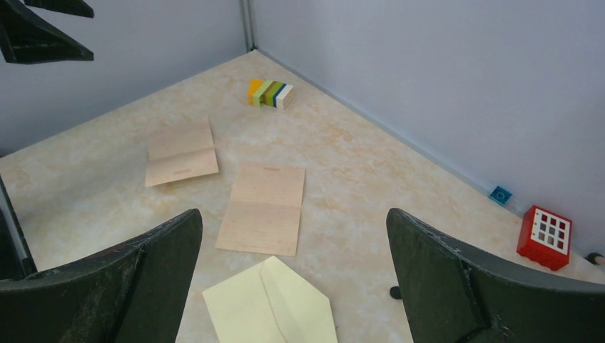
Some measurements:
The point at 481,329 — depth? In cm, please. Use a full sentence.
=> The point at 481,329 has a depth from the camera of 7.3 cm.
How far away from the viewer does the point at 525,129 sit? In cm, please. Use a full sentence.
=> From the lens, the point at 525,129 is about 53.4 cm away.
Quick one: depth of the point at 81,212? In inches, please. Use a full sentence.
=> The distance between the lens and the point at 81,212 is 22.8 in.
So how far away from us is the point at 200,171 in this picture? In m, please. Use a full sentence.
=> Along the camera's viewing axis, the point at 200,171 is 0.620 m out.
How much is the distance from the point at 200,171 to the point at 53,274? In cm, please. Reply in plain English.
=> Straight-line distance, the point at 200,171 to the point at 53,274: 56.5 cm.
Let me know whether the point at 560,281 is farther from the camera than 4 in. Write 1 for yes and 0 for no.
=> 0
